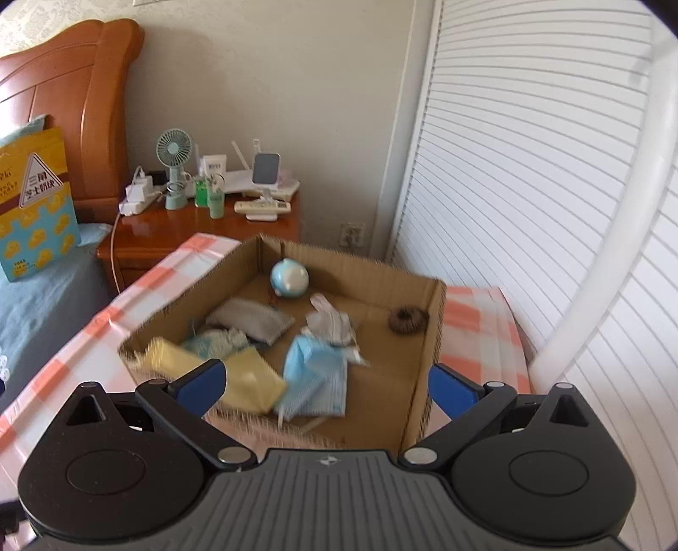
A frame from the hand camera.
Give me the range from the camera to the brown scrunchie @ (408, 318). I need it in cm.
37.6 cm
how wide the blue face mask @ (316, 368) is, in cm?
5.8 cm
Before I go further, how long is the grey stitched pouch @ (259, 322), in cm?
7.9 cm
The grey stitched pouch @ (259, 322) — depth, in cm?
32.4 cm
If I drew a straight line from the grey stitched pouch @ (259, 322) to the brown scrunchie @ (408, 318), how long would it be, in cm?
17.6 cm
